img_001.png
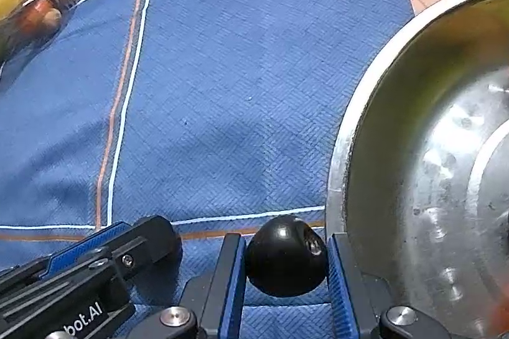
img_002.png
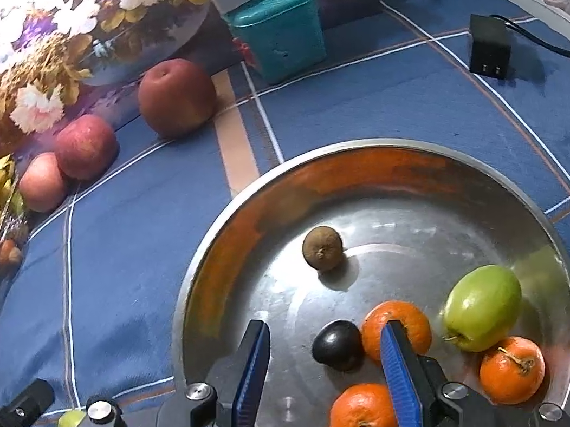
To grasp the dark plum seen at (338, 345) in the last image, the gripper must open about 28 mm.
